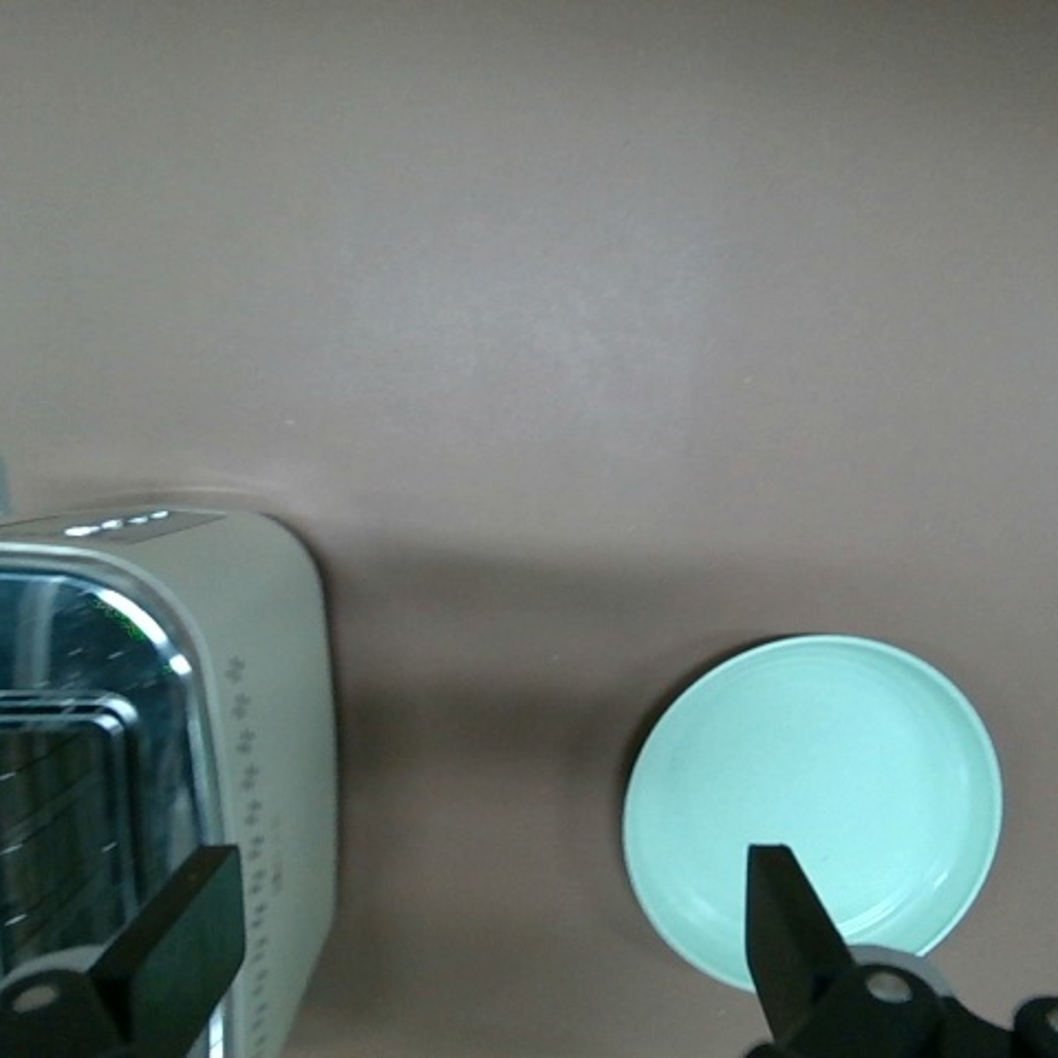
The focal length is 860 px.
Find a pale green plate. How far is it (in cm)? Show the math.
Pixel: (832, 748)
Endpoints: (624, 842), (998, 767)
Apparent span = √((998 - 624)² + (842 - 767)²) = 381 px
True span ≈ 20.0 cm
Distance = focal length · true span / apparent span = 860 · 20.0 / 381 = 45.1 cm
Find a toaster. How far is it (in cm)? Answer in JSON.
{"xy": [87, 693], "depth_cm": 25.8}
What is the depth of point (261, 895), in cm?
31.1
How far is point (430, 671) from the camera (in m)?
0.45
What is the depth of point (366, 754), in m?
0.46
